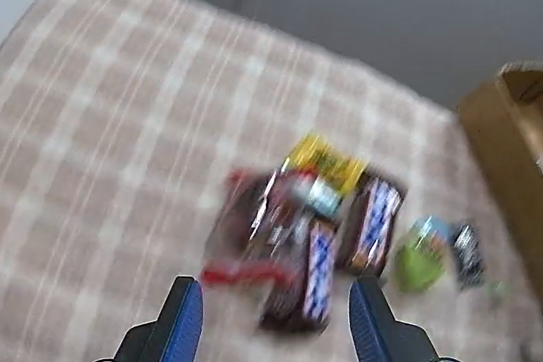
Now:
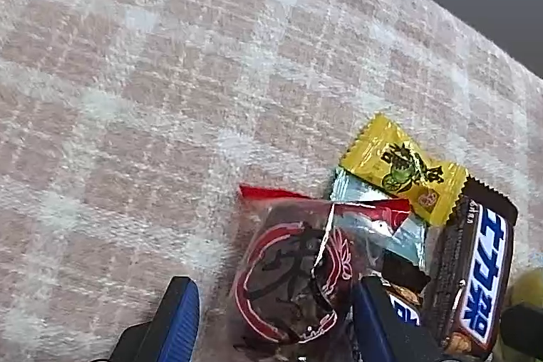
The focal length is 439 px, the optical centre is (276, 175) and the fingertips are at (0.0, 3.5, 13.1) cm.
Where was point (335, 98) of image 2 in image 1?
[284, 125]
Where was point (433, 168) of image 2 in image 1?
[344, 160]
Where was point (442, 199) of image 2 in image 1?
[347, 180]
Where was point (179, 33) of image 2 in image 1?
[195, 89]
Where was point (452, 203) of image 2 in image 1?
[353, 183]
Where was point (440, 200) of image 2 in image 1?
[346, 181]
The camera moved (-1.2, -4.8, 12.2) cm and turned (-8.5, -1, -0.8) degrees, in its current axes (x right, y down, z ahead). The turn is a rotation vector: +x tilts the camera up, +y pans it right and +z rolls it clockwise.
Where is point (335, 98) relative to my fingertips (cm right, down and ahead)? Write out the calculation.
Same point in image 1: (284, 125)
Lens distortion: small
Corrected for the turn = (284, 125) rotated by (8.5, 1, 0.8) degrees = (293, 58)
Parallax in x = 293 − 335 = -42 px
Pixels from centre = 293 − 276 = 17 px
Depth = (focal length × move right − pixels from centre × move ahead) / parallax = (439 × (-1.2) − 17 × 12.2) / (-42) = (-526.8 − 207.4) / (-42) = -734.2 / (-42) = 17.5 cm
Right of the camera = (x − centre x) × depth / focal length = (335 − 276) × 17.5 / 439 = 2.4 cm
Down from the camera = (y − centre y) × depth / focal length = (98 − 175) × 17.5 / 439 = -3.1 cm
Offset = (right, down, depth) − fingertips = (2.4, -3.1, 17.5) − (0.0, 3.5, 13.1) = (2.4, -6.6, 4.4) cm
Is that point where the fingertips would close? no
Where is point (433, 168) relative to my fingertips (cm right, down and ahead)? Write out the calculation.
Same point in image 1: (344, 160)
Lens distortion: too large to triangulate
Estimated depth ≈ 16.8 cm
Right of the camera ≈ 6.3 cm
Down from the camera ≈ -0.3 cm
Offset = (right, down, depth) − fingertips = (6.3, -0.3, 16.8) − (0.0, 3.5, 13.1) = (6.3, -3.8, 3.7) cm
Is that point where the fingertips would close? no
